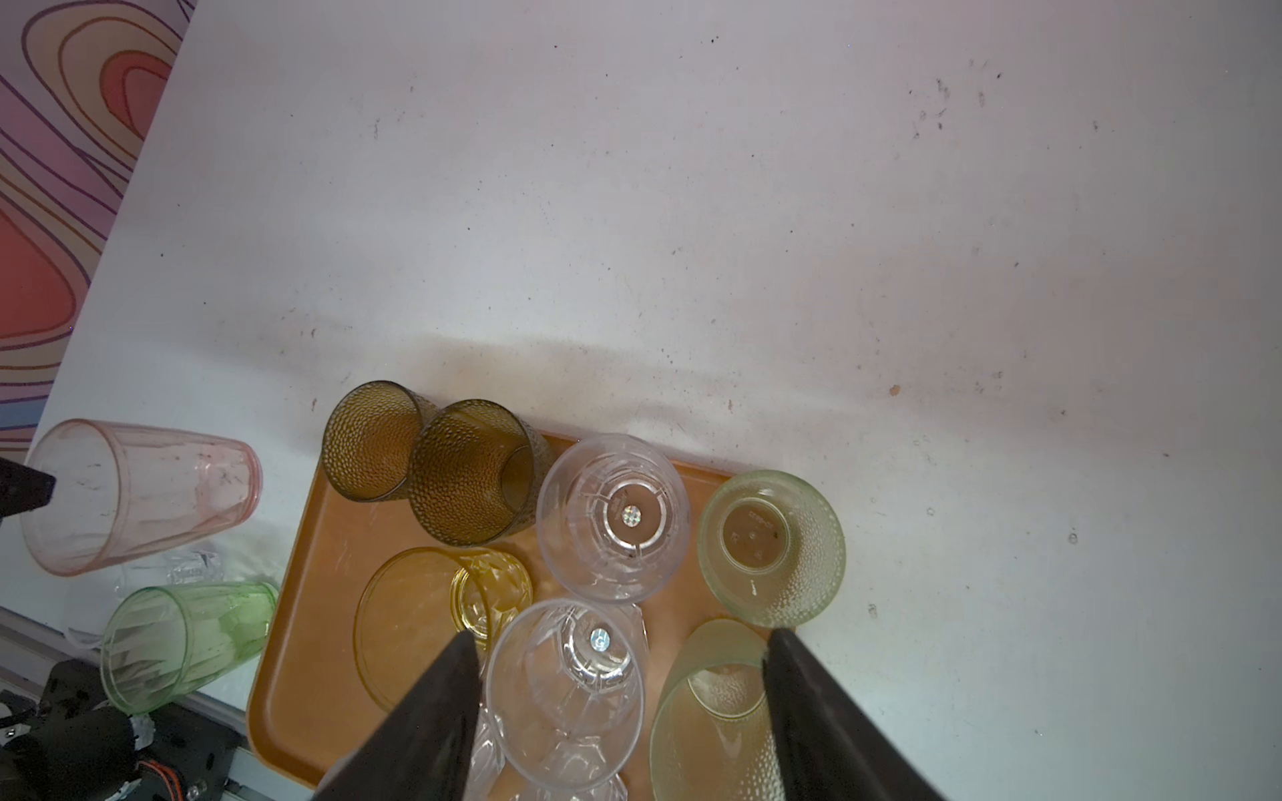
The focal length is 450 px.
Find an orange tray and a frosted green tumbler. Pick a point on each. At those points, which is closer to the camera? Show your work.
Orange tray: pixel (314, 713), depth ≈ 34.5 cm
Frosted green tumbler: pixel (184, 632), depth ≈ 30.3 cm
Compare the depths: 30.3 < 34.5
Answer: frosted green tumbler
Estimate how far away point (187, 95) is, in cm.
51.2
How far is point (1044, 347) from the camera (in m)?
0.293
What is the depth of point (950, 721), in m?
0.267
